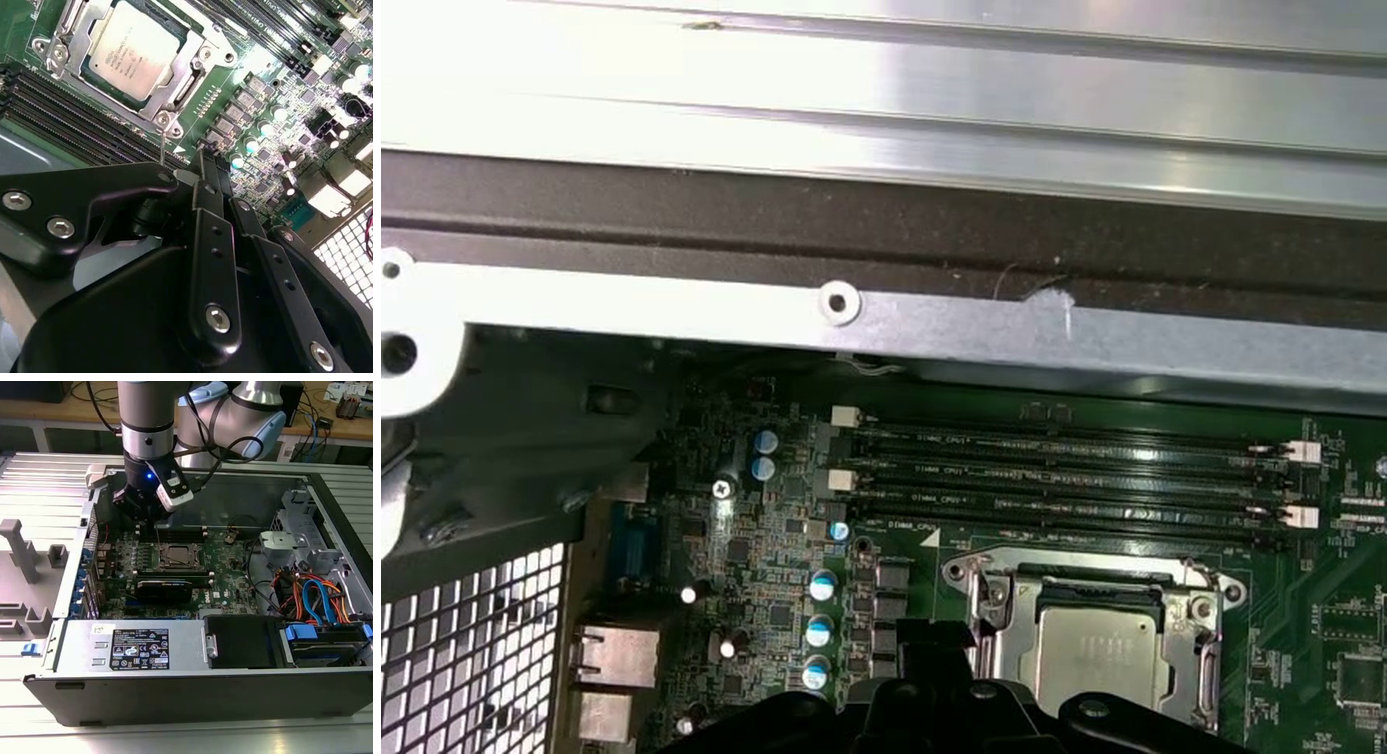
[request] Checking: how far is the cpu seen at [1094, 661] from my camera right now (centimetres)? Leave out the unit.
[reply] 20.2
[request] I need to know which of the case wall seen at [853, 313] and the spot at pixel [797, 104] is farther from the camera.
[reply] spot at pixel [797, 104]
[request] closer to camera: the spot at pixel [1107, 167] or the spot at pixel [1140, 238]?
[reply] spot at pixel [1140, 238]
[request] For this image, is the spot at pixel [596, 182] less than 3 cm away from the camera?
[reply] no
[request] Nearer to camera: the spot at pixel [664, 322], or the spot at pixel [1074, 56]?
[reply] spot at pixel [664, 322]
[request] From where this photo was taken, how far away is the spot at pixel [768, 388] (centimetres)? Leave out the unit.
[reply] 21.7
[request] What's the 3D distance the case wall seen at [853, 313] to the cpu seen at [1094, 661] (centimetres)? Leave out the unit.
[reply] 18.1
